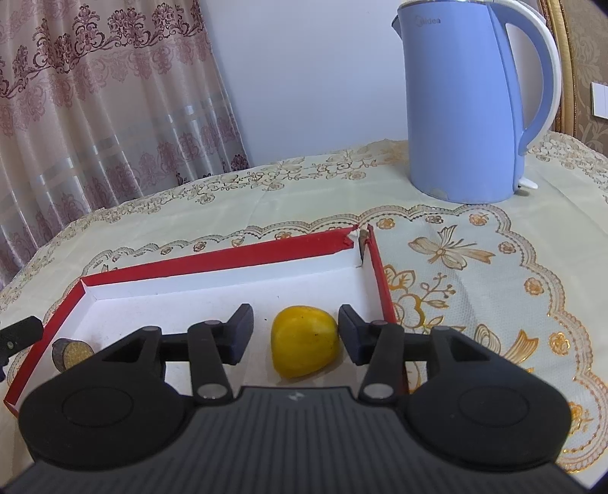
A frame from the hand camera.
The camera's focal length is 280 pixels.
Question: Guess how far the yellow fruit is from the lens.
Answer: Approximately 0.150 m

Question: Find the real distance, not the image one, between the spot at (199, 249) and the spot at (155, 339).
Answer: Approximately 0.245 m

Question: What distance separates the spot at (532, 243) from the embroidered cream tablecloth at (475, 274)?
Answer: Approximately 0.078 m

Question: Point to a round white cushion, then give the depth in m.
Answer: Can't see any round white cushion

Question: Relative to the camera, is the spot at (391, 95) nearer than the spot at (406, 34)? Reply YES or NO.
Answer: NO

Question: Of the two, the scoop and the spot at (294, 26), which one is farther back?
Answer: Not in view

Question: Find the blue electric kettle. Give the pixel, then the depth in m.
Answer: (467, 103), 0.217 m

